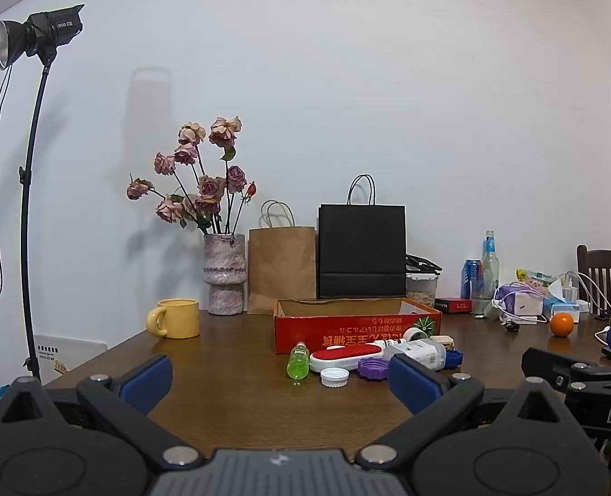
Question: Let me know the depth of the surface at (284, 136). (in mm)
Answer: 1089 mm

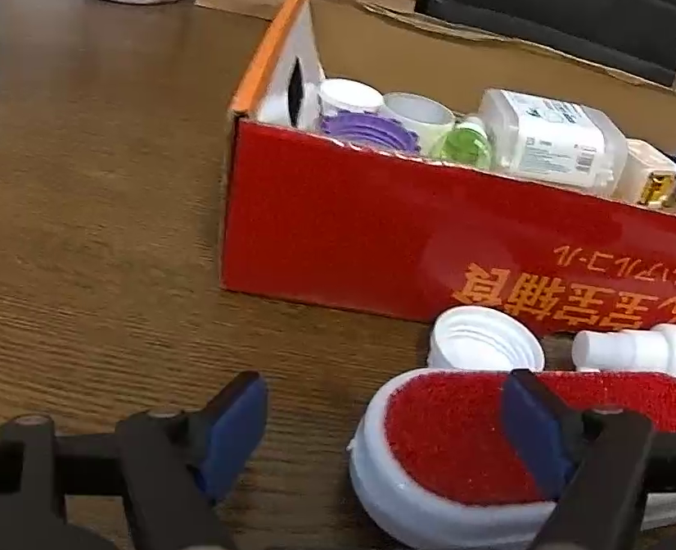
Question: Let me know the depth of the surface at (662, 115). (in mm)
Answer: 407 mm

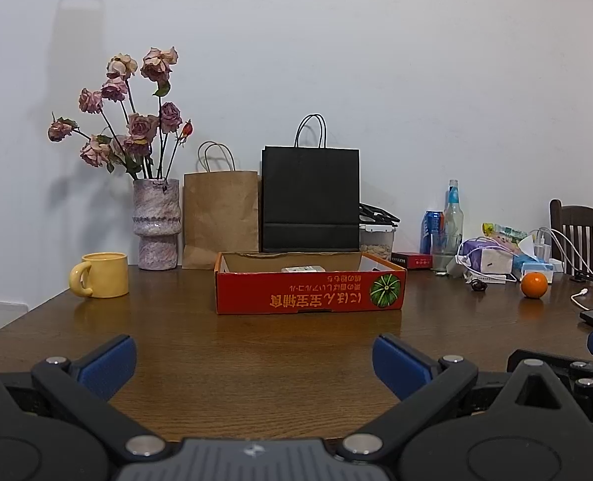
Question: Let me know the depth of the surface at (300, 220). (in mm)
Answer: 963 mm

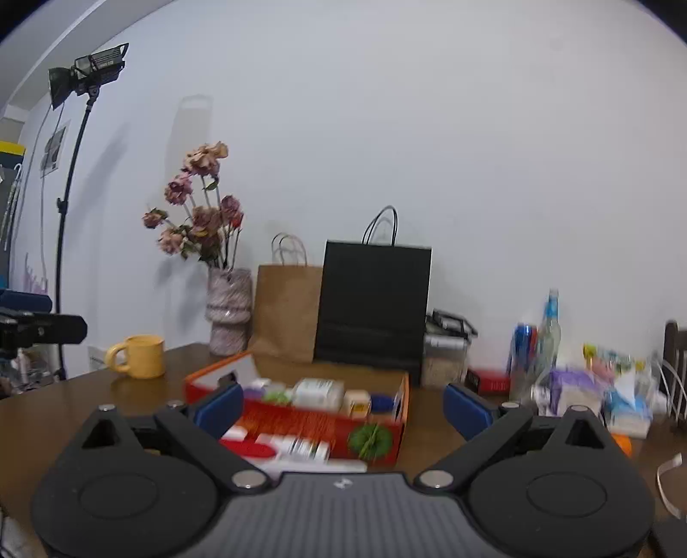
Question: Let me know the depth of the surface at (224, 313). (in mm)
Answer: 825 mm

